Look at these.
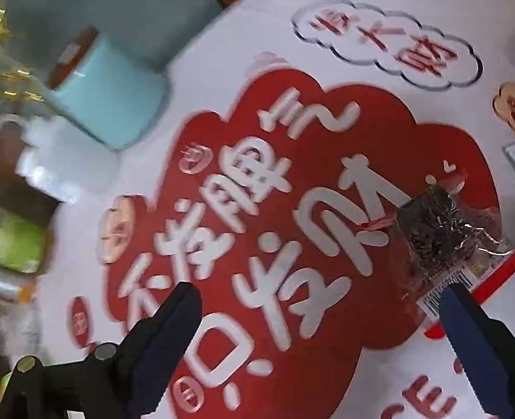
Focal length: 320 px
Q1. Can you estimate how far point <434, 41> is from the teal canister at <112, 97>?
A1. 13.4 in

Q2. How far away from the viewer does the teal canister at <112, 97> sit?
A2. 12.6 in

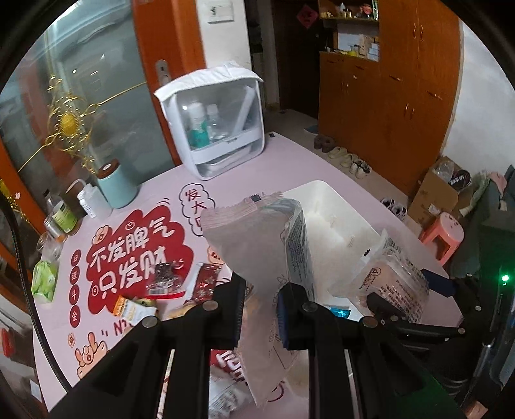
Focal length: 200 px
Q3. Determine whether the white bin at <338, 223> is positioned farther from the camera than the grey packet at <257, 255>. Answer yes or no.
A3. yes

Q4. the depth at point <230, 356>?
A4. 10.6 in

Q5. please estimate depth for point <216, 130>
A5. 19.9 in

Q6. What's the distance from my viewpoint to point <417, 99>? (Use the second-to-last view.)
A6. 8.6 in

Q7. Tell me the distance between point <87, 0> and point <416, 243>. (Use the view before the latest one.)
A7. 19.0 in

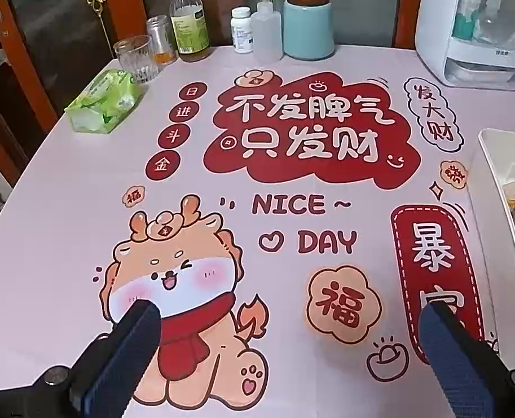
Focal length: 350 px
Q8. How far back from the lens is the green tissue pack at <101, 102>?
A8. 23.2 in

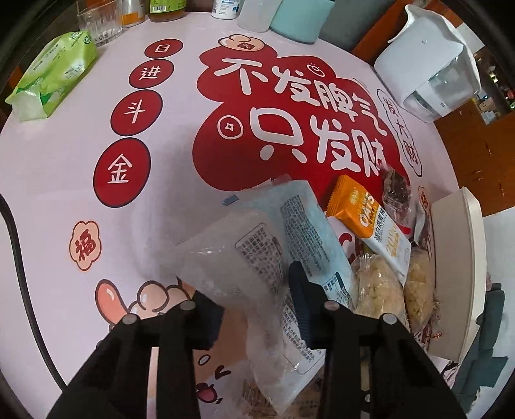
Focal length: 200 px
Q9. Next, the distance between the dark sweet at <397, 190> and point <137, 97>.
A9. 13.0 in

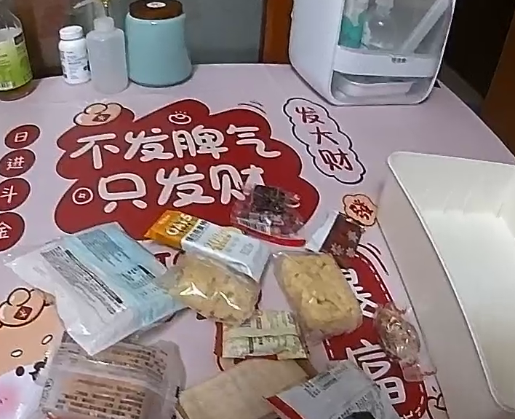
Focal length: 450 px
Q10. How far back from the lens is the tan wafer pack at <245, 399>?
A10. 13.7 in

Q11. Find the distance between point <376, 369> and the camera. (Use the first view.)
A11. 6.6 in

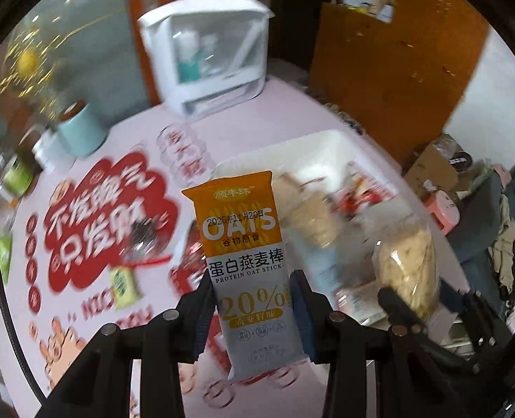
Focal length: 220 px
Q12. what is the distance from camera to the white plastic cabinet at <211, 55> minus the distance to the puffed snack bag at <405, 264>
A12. 10.1 in

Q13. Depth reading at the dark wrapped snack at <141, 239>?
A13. 12.0 in

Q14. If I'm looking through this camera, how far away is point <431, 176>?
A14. 45.1 in

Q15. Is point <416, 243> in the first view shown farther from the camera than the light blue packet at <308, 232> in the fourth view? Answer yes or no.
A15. yes

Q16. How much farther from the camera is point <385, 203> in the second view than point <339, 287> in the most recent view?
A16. 42.3 in

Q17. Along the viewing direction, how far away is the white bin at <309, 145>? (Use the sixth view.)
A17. 14.3 in

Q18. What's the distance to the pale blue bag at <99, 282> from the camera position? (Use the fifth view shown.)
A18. 15.1 in

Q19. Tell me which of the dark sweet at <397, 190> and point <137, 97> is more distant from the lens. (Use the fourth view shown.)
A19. the dark sweet at <397, 190>

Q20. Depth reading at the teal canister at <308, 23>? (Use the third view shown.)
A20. 24.3 in

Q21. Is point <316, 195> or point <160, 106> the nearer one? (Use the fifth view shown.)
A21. point <316, 195>

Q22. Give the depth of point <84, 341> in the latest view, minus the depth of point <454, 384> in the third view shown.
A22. 5.3 in

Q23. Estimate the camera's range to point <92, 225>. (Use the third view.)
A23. 18.2 in

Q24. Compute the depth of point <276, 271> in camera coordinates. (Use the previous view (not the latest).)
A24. 18.6 in

